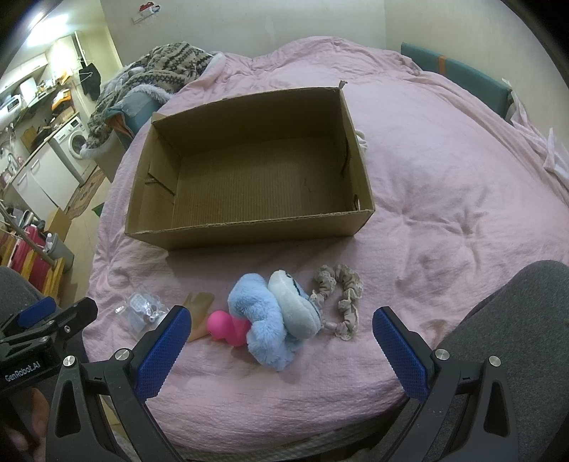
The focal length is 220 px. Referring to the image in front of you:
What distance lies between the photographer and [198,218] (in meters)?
0.320

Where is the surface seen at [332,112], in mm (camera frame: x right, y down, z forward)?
(72, -195, 272)

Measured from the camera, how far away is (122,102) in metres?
0.400

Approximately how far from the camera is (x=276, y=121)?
294 millimetres

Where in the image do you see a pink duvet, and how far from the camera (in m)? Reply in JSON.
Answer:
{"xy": [444, 198], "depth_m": 0.284}

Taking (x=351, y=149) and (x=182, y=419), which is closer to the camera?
(x=182, y=419)

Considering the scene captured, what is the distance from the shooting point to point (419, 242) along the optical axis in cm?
24.9

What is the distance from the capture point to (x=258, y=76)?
919mm

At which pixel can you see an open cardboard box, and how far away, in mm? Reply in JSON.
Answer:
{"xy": [248, 170], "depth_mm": 331}

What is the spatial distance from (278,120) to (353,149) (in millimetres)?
136

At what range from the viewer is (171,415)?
0.511 ft

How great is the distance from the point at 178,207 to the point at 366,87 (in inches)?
32.88

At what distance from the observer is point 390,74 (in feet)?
2.559

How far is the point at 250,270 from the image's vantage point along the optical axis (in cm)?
27.0

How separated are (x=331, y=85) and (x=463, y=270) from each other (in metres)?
0.834

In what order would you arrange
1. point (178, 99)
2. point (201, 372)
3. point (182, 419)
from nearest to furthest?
1. point (182, 419)
2. point (201, 372)
3. point (178, 99)

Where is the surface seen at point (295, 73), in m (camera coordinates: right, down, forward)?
(0.067, -0.895, 0.868)

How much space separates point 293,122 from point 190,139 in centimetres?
17.2

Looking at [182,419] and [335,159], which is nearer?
[182,419]
